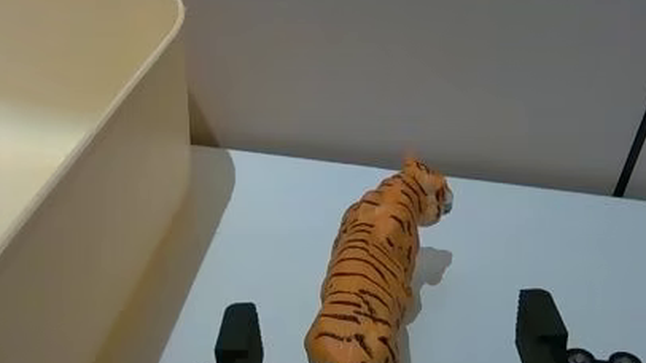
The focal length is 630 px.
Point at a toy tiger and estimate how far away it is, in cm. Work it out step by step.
Pixel: (366, 287)
Edge pixels: (320, 290), (403, 317)
Apparent span = √((403 - 320)² + (317 - 290)²) = 87 px
Physical span ≈ 2.4 cm
Distance from the camera = focal length · physical span / apparent span = 630 · 2.4 / 87 = 17.4 cm
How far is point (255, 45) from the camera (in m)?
0.275
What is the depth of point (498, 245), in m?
0.262
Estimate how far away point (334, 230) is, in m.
0.264
